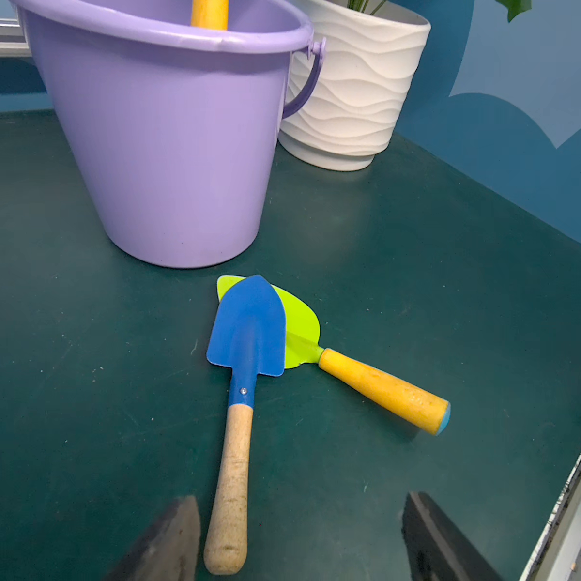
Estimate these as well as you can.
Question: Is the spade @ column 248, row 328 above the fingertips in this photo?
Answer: yes

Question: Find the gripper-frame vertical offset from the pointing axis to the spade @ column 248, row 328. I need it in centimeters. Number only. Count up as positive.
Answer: -3.7

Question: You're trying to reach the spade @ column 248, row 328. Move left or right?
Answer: left

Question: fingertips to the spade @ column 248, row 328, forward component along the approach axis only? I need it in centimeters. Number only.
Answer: 15.3

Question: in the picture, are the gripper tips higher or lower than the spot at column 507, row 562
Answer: higher

